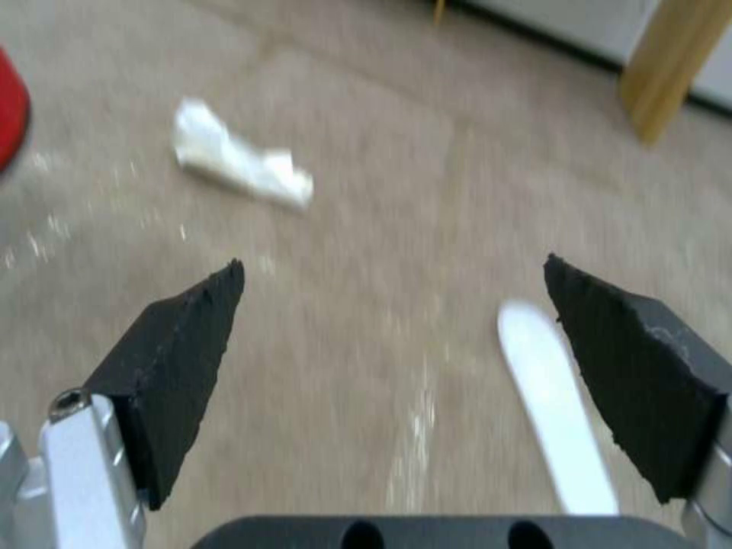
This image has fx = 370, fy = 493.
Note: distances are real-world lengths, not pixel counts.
**Question:** Any idea how far the point at [277, 213] is from the point at [421, 39]? Roughly is fine.
**Answer:** About 90 cm.

**Question:** How far is the point at [486, 177] located from the point at [512, 367]? Roughly is fine.
**Answer:** About 42 cm.

**Question:** Estimate how far from the lens the point at [11, 379] is. Roughly is fine.
**Answer:** About 42 cm.

**Question:** What depth does the camera see the point at [421, 39] at? Roughly is fine.
**Answer:** About 130 cm.

**Question:** What is the direct line distance between the point at [511, 282] and the point at [303, 421]? Roughly is fine.
**Answer:** About 44 cm.

**Question:** camera to the point at [512, 367] distance pls
Roughly is fine.
**Answer:** About 59 cm.

